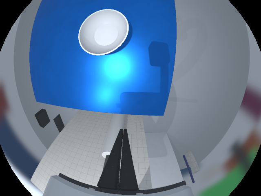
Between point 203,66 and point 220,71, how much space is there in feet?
1.994

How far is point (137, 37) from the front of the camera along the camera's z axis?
0.169m

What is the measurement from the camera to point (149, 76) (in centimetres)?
20.8

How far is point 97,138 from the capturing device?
0.475m

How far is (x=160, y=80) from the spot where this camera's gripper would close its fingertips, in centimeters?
15.5

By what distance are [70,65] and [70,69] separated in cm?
1.2

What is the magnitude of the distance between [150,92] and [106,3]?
28.6 cm

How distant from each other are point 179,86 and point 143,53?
1213 mm

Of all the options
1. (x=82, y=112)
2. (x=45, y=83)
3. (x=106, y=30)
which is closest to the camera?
(x=106, y=30)

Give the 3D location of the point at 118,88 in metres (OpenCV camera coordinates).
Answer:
(-0.031, -0.025, 0.222)

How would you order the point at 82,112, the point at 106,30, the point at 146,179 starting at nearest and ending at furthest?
the point at 106,30
the point at 146,179
the point at 82,112

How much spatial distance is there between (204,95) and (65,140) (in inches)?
79.57

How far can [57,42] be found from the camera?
0.159 metres

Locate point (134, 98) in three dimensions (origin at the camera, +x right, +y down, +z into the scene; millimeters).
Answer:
(12, 1, 232)

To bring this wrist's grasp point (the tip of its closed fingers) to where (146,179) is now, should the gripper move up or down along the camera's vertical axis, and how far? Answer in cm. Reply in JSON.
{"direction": "down", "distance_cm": 31.9}

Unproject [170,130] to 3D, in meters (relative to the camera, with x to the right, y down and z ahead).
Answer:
(0.802, 0.654, 1.524)

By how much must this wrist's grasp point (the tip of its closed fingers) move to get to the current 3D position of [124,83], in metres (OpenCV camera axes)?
(-0.004, -0.086, 0.088)

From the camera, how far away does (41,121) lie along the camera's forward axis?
47.69 inches

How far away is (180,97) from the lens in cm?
123.1

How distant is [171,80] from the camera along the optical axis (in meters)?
0.210

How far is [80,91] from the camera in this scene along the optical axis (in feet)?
0.742

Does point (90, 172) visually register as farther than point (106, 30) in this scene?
Yes

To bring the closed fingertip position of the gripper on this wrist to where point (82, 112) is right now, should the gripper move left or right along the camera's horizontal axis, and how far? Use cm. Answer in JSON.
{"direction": "left", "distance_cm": 43.9}

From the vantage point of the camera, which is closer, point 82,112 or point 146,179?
point 146,179

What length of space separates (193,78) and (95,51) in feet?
4.780

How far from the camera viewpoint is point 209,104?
1.288 metres
